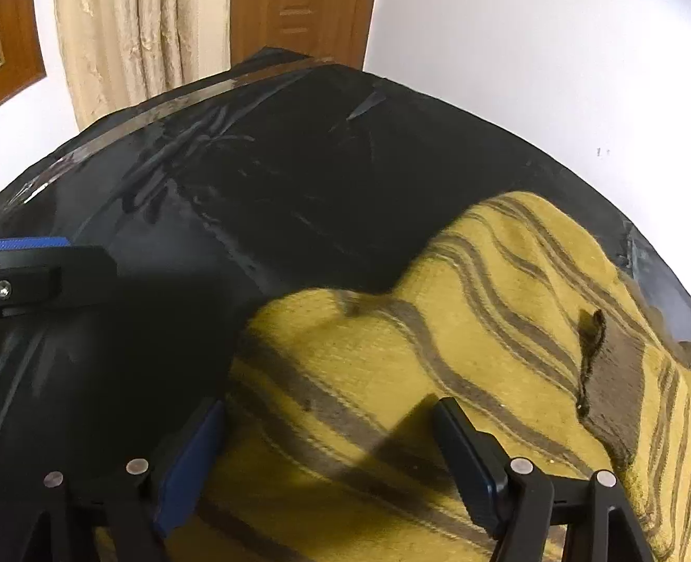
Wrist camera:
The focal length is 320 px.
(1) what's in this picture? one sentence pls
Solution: A robot gripper's fingers are over a crumpled mustard-yellow fabric item with brown stripes, lying on a surface covered in black plastic, with a white wall, a beige curtain and brown wood behind.
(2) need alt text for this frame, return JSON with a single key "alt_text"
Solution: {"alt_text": "Gripper fingers above a yellow and brown striped knit garment on a black plastic-covered surface in a white-walled room"}
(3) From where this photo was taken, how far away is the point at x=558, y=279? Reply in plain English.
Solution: I'd estimate 0.159 m.
